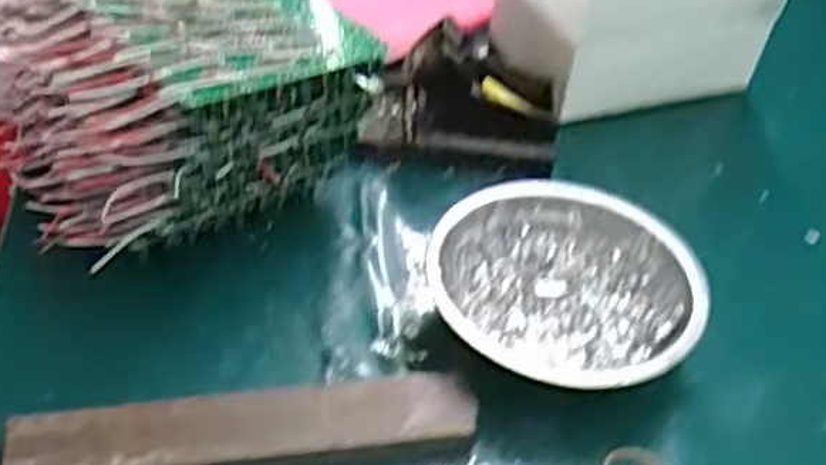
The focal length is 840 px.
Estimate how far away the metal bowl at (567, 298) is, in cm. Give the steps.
Edges: (426, 280), (709, 282)
Actual span ≈ 13.6 cm
Apparent span = √((709 − 426)² + (282 − 280)²) = 283 px
Depth = focal length × actual span / apparent span = 840 × 13.6 / 283 = 40.4 cm
